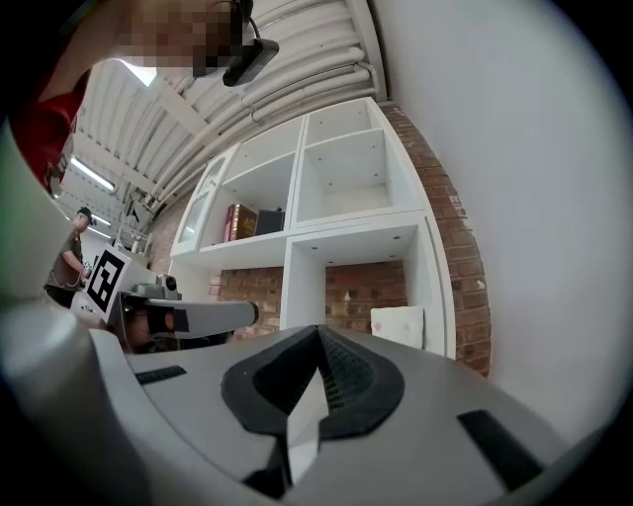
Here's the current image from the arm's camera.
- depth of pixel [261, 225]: 44.4 cm.
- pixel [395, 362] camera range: 5.3 cm.
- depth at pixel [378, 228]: 26.5 cm.
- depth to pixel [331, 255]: 40.7 cm.
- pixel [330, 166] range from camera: 50.9 cm.
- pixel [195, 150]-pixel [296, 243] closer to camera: Pixel [296, 243].
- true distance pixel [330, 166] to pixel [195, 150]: 185.6 cm.
